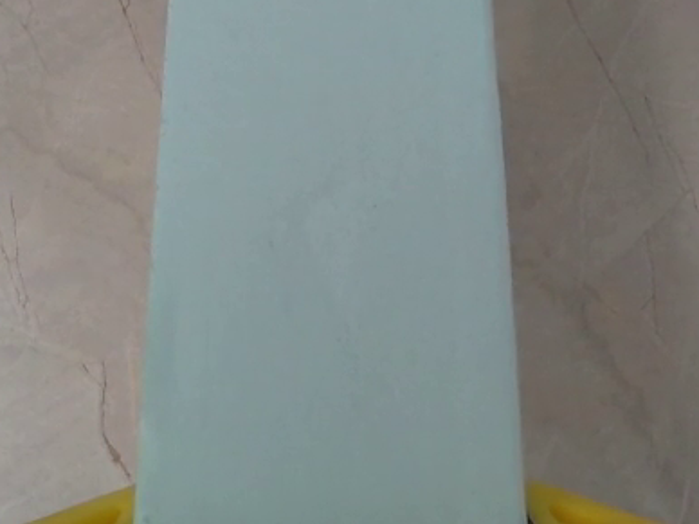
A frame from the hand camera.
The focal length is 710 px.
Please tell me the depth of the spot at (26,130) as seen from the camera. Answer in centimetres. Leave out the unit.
19.4

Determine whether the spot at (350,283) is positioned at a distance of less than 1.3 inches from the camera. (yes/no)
No.

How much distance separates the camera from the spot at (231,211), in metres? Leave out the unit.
0.076

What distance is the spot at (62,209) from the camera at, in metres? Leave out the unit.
0.188

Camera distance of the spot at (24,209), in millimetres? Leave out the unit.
188

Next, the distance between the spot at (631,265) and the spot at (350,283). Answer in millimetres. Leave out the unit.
134

